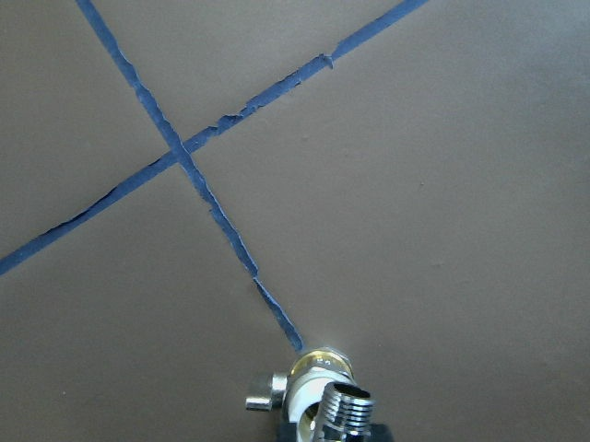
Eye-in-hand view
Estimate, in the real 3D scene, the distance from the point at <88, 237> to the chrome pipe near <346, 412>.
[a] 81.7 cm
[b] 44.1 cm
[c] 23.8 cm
[c] 23.8 cm
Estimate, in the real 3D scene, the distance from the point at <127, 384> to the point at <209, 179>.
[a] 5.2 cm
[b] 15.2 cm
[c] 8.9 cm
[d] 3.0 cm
[b] 15.2 cm
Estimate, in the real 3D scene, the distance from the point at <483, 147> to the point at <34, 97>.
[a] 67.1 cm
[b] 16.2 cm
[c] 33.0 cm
[c] 33.0 cm
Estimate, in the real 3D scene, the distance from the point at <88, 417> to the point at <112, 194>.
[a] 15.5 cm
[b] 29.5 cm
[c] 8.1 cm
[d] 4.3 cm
[a] 15.5 cm
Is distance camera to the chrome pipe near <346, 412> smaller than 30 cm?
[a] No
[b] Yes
[b] Yes
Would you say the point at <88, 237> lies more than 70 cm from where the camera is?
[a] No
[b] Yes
[a] No
